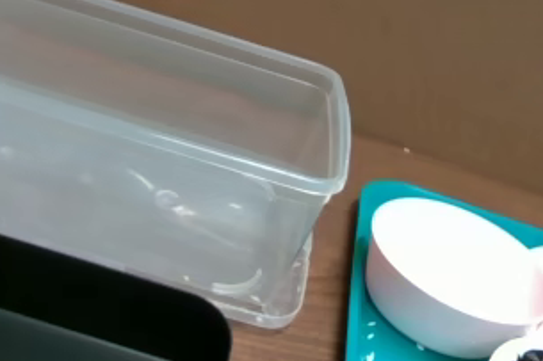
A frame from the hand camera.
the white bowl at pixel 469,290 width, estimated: 113 mm.
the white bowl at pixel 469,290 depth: 385 mm.
